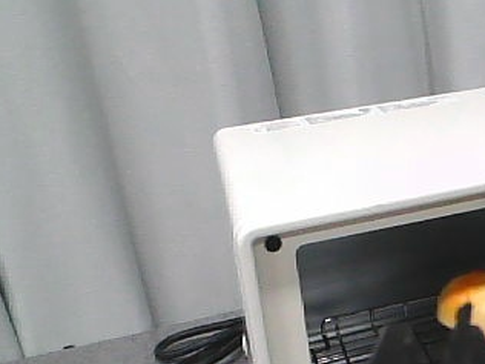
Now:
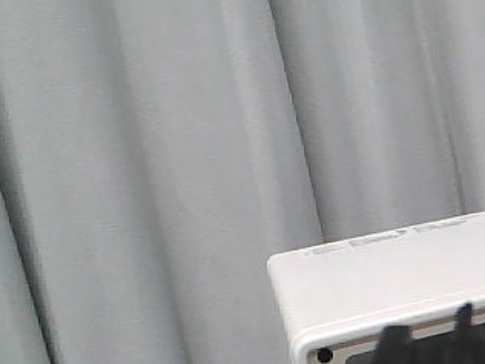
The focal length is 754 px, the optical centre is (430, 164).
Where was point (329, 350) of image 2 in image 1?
[278, 238]
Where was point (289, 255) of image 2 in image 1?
[240, 130]
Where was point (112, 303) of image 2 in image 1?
[44, 171]
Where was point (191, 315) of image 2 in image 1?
[133, 187]
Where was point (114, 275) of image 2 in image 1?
[45, 141]
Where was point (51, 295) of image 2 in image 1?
out of view
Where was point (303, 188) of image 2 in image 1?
[257, 56]
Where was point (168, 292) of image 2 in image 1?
[107, 162]
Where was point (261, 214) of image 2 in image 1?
[211, 82]
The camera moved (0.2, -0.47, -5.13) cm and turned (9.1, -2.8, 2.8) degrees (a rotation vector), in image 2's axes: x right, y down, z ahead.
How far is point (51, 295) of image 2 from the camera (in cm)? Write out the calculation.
In image 1: out of view, so can't triangulate
Depth by eye ≈ 64.9 cm
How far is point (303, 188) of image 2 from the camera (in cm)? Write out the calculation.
In image 1: (257, 56)
Lens distortion: small
Without the rotation = (257, 56) rotated by (-9.1, 2.8, -2.8) degrees = (295, 184)
Parallax in x = 295 - 303 = -8 px, too small to triangulate
Depth by eye ≈ 71.2 cm
